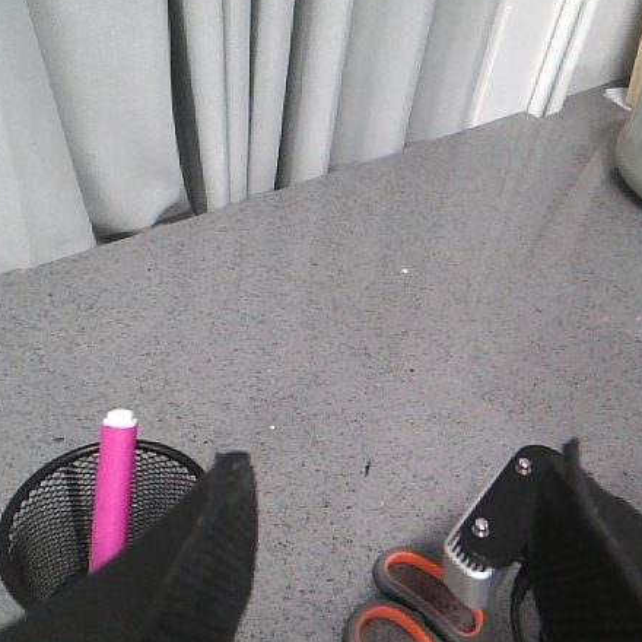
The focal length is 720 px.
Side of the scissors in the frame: right.
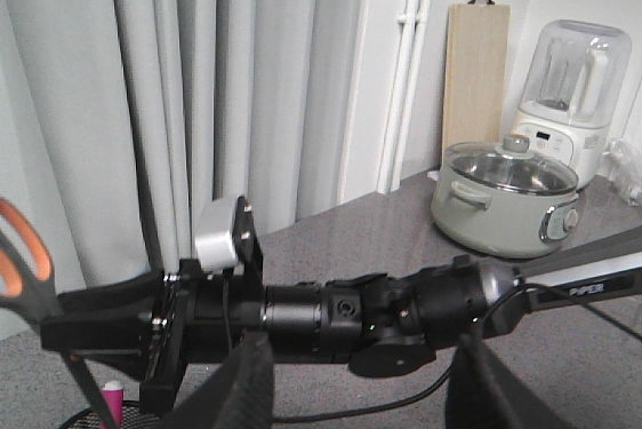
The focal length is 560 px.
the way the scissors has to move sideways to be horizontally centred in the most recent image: right.
